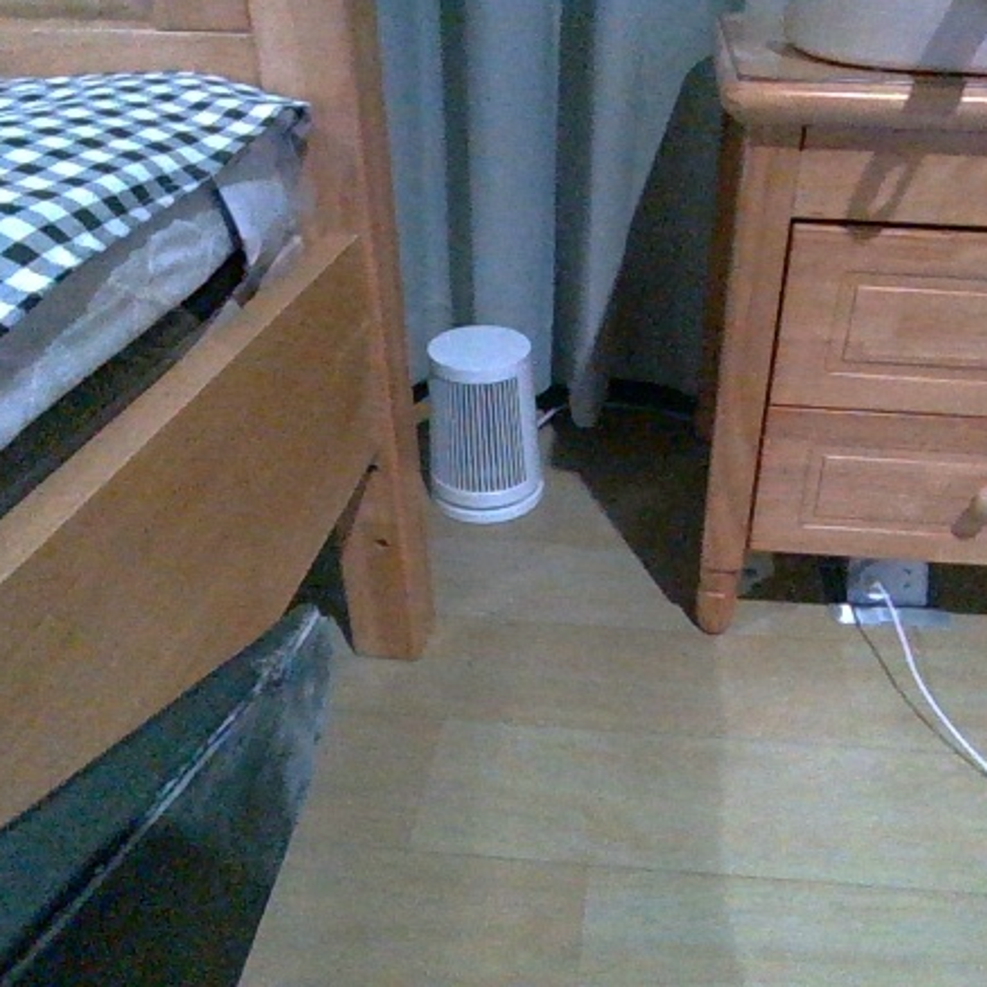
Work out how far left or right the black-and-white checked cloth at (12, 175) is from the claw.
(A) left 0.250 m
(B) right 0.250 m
A
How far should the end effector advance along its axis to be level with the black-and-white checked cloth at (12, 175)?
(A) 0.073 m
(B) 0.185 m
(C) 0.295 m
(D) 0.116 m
C
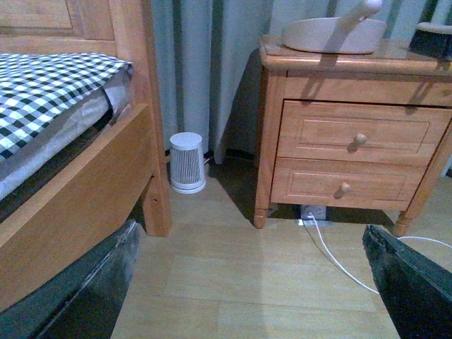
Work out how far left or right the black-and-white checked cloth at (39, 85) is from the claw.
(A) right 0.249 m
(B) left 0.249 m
B
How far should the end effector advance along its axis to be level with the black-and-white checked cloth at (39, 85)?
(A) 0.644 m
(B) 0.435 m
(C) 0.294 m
C
